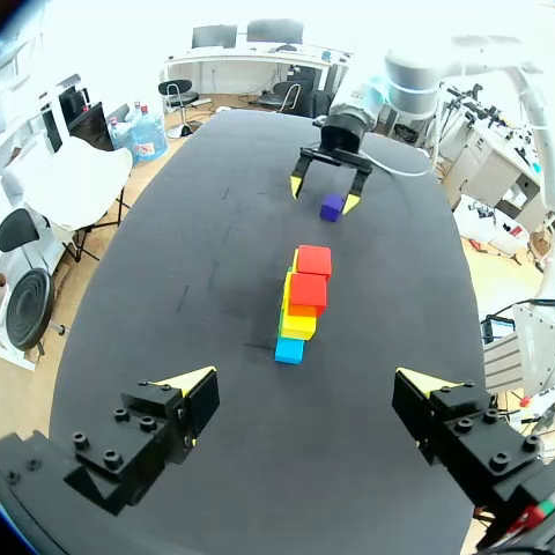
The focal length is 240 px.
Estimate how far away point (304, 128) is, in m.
0.585
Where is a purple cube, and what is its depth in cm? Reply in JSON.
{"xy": [333, 202], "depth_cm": 40.0}
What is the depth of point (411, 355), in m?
0.319
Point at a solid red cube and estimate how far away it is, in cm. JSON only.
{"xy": [312, 260], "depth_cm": 22.9}
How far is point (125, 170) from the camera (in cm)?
89.9
